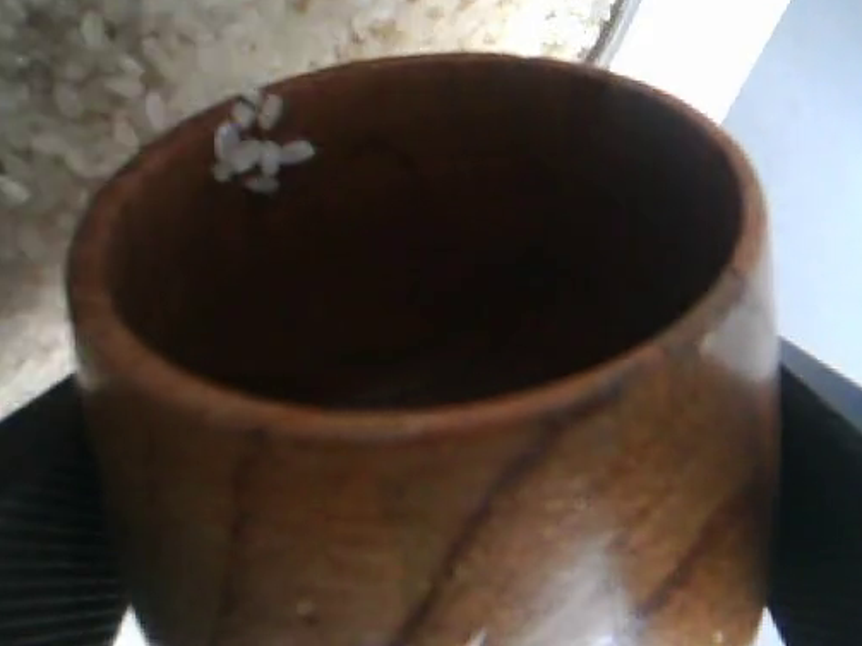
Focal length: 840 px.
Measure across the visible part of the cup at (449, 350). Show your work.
Real span ~ 6.3 cm
Opposite edges: (77, 350), (775, 350)
Span in pixels = 775 - 77 = 698 px
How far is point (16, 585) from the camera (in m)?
0.08
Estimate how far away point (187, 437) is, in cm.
6.5
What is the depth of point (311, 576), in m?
0.07
